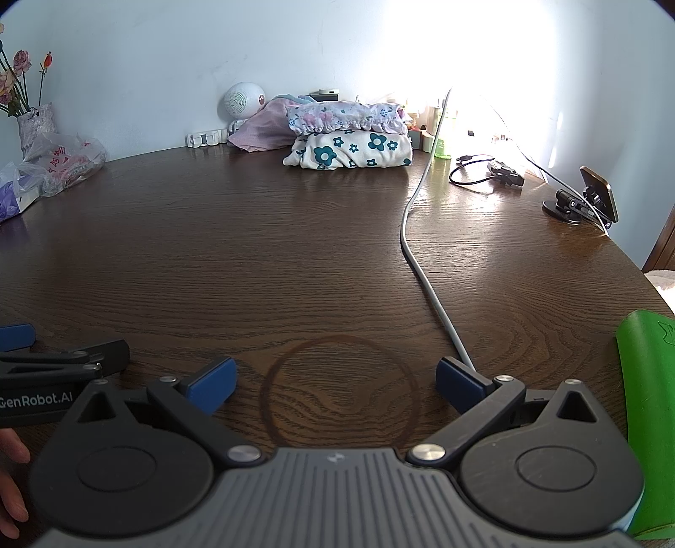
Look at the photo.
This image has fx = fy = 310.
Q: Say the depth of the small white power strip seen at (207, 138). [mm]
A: Maybe 587 mm.
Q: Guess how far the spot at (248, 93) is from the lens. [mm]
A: The spot at (248, 93) sits about 512 mm away.
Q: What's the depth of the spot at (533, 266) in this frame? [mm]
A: Roughly 239 mm.
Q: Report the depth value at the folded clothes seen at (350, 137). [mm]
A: Looks like 391 mm.
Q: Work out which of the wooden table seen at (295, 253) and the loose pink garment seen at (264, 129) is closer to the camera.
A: Should be the wooden table.
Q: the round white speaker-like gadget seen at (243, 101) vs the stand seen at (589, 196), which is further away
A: The round white speaker-like gadget sits farther back.
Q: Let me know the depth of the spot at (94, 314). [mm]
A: The camera is 187 mm from the spot at (94, 314).
